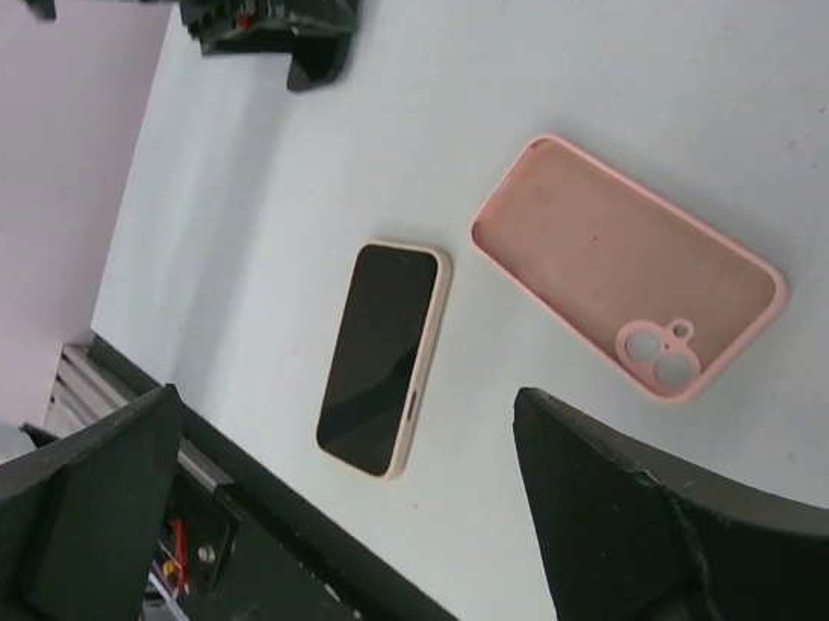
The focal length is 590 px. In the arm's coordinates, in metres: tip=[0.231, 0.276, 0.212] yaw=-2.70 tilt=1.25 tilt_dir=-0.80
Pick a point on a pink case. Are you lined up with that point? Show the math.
Pink case: at (645, 281)
Where the gripper would land if it went straight down: (628, 431)
Error right in the picture: about 0.017 m
Error up in the picture: about 0.071 m
Picture right, in the arm's axes = (cos(yaw), sin(yaw)) = (cos(-2.70), sin(-2.70)) = (-0.904, -0.427)
Picture up, in the arm's axes = (-sin(yaw), cos(yaw)) = (0.427, -0.904)
Move = error right * picture right + error up * picture up = 0.017 * (-0.904, -0.427) + 0.071 * (0.427, -0.904) = (0.015, -0.071) m
New position = tip + move = (0.231, 0.276) + (0.015, -0.071) = (0.246, 0.205) m
Length of the move = sqrt(0.015^2 + (-0.071)^2) = 0.073 m
Lined up (within 0.02 m)? 0.073 >= 0.02, so no
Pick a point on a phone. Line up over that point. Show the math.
Phone: at (400, 281)
Where the gripper would land if it went straight down: (628, 431)
Error right in the picture: about -0.124 m
Error up in the picture: about 0.100 m
Picture right, in the arm's axes = (cos(yaw), sin(yaw)) = (cos(-2.70), sin(-2.70)) = (-0.904, -0.427)
Picture up, in the arm's axes = (-sin(yaw), cos(yaw)) = (0.427, -0.904)
Move = error right * picture right + error up * picture up = -0.124 * (-0.904, -0.427) + 0.100 * (0.427, -0.904) = (0.155, -0.037) m
New position = tip + move = (0.231, 0.276) + (0.155, -0.037) = (0.386, 0.239) m
Length of the move = sqrt(0.155^2 + (-0.037)^2) = 0.159 m
Already lined up (within 0.02 m)? 0.159 >= 0.02, so no
